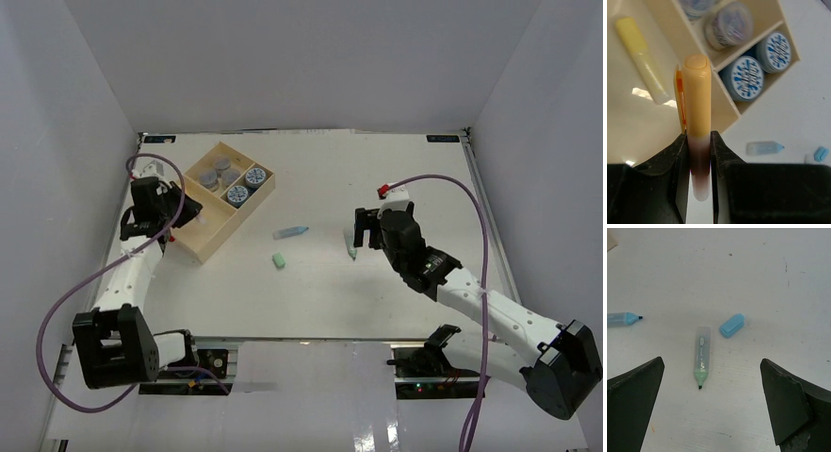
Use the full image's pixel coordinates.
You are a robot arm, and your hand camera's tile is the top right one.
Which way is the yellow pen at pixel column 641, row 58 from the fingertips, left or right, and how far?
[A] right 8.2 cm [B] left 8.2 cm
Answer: [B]
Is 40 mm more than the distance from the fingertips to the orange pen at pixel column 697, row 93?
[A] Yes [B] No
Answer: [B]
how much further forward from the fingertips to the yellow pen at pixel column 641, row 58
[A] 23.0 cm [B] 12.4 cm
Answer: [B]
